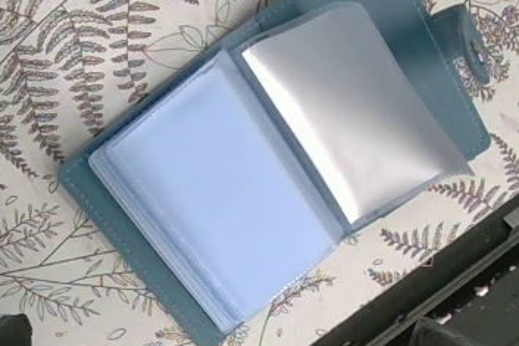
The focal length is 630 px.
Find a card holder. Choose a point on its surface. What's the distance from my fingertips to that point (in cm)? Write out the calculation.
Where the fingertips would meet: pixel (215, 329), depth ≈ 14.9 cm
Card holder: pixel (431, 43), depth ≈ 25.4 cm
Ahead = object depth − fingertip depth = 25.4 − 14.9 = 10.5 cm
Right of the fingertips ≈ 8.5 cm
Down from the fingertips ≈ -10.2 cm
Total distance = √(ahead² + right² + down²) = √(10.5² + 8.5² + (-10.2)²) = 16.9 cm
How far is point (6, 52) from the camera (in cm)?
23.0
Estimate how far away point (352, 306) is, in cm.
30.4
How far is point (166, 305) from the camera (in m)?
0.270
